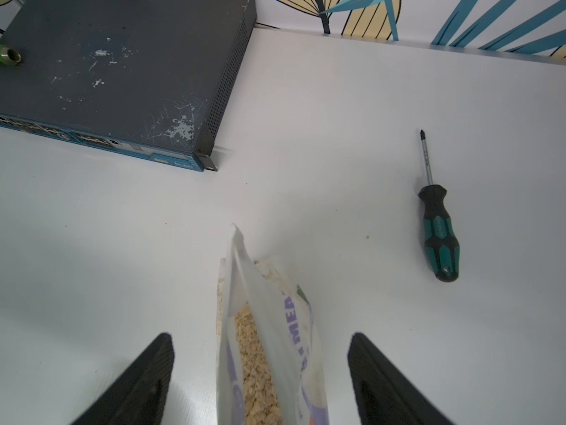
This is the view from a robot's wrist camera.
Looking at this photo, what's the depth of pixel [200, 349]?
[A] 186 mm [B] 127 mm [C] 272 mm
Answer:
C
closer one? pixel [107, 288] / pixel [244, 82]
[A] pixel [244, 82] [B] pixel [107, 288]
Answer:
B
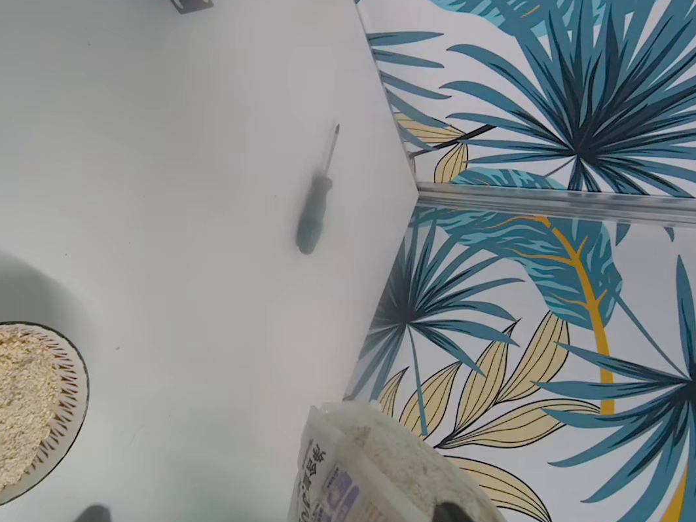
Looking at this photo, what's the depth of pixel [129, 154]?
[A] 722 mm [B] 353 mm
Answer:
B
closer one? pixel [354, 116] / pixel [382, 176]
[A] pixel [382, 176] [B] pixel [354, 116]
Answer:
B
